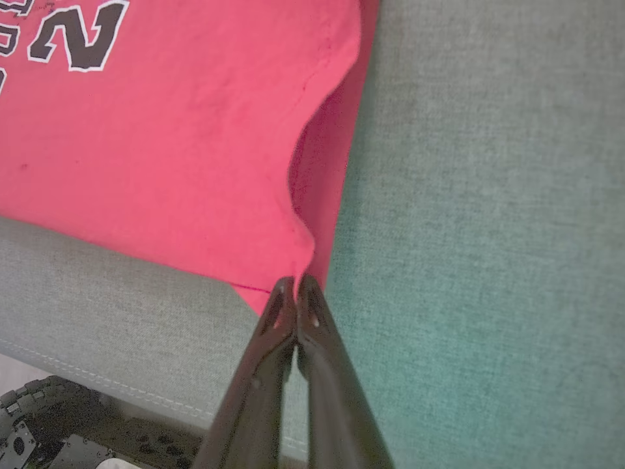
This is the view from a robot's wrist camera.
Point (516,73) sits 13 cm from the camera.
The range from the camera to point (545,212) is 12 cm.
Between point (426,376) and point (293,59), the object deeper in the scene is point (293,59).
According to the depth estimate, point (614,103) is 12 cm from the camera.
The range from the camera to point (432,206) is 13 cm.
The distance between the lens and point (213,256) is 14 cm.
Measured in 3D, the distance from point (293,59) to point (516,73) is 9 cm.
